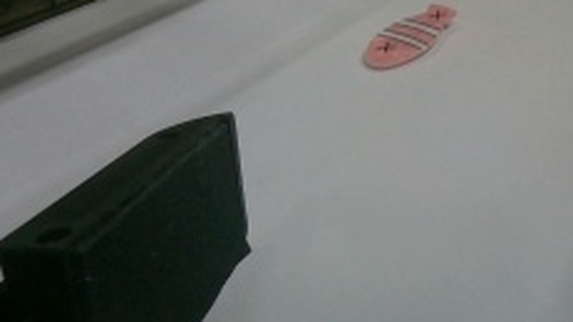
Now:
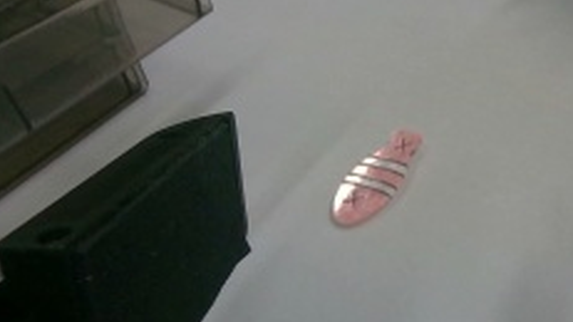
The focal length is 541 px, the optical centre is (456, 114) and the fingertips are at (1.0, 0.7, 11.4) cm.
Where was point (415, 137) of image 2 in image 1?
[450, 11]
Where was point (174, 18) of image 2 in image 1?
out of view
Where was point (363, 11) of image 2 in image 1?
out of view
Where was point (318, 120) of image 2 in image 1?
out of view
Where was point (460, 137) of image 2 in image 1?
[493, 19]
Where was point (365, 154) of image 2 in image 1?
[402, 18]
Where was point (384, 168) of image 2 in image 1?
[418, 29]
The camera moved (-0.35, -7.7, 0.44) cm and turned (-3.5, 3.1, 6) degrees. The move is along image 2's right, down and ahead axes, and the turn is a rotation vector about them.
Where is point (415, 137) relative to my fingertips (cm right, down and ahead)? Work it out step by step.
Same point in image 1: (450, 11)
Lens distortion: small
Without the rotation = (450, 11) rotated by (3.5, -3.1, -6) degrees = (408, -21)
Shift in y = -21 - 137 = -158 px
Pixels from centre = -21 - 114 = -135 px
Depth = (focal length * move down - pixels from centre * move ahead) / shift = (541 * (-7.7) - (-135) * 0.44) / (-158) = (-4165.7 - (-59.4)) / (-158) = -4106.3 / (-158) = 26.0 cm
Right of the camera = (x - centre x) * depth / focal length = (415 - 456) * 26.0 / 541 = -2.0 cm
Down from the camera = (y - centre y) * depth / focal length = (137 - 114) * 26.0 / 541 = 1.1 cm
Offset = (right, down, depth) - fingertips = (-2.0, 1.1, 26.0) - (1.0, 0.7, 11.4) = (-3.0, 0.4, 14.6) cm
Between the fingers? no
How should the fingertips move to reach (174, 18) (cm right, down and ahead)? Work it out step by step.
Same point in image 1: out of view, so can't triangulate
Depth by eye: about 20.0 cm
Right of the camera = (x - centre x) * depth / focal length = (174 - 456) * 20.0 / 541 = -10.4 cm
Down from the camera = (y - centre y) * depth / focal length = (18 - 114) * 20.0 / 541 = -3.5 cm
Offset = (right, down, depth) - fingertips = (-10.4, -3.5, 20.0) - (1.0, 0.7, 11.4) = (-11.4, -4.2, 8.6) cm
Between the fingers? no
